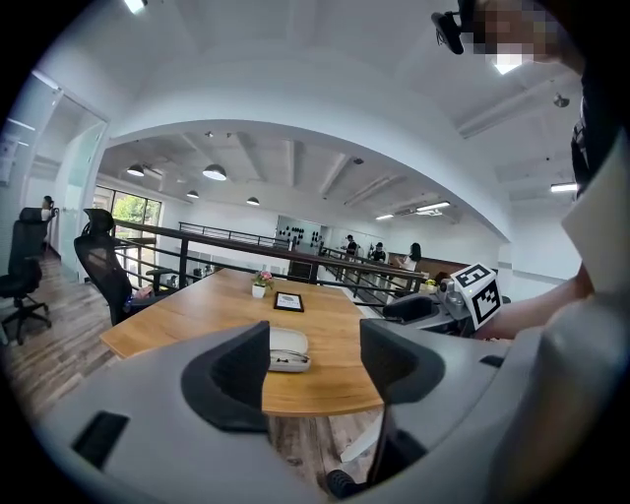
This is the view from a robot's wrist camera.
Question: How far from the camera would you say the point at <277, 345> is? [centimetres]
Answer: approximately 39.3 cm

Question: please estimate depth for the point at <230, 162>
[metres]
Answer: approximately 4.427 m

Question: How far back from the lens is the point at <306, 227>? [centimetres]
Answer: approximately 657.8 cm

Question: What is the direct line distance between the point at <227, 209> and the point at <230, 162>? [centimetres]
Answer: approximately 187.3 cm

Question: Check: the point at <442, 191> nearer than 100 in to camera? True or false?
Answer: true

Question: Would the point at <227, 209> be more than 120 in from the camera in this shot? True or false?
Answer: true

